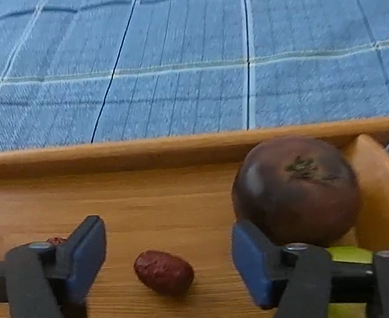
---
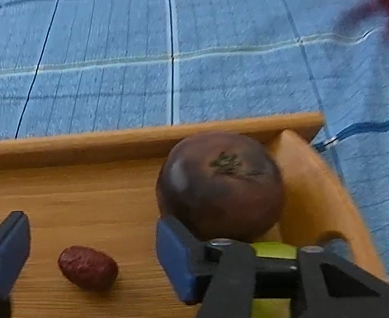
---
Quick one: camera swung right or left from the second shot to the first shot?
left
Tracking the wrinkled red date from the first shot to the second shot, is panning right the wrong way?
yes
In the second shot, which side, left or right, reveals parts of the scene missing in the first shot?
right
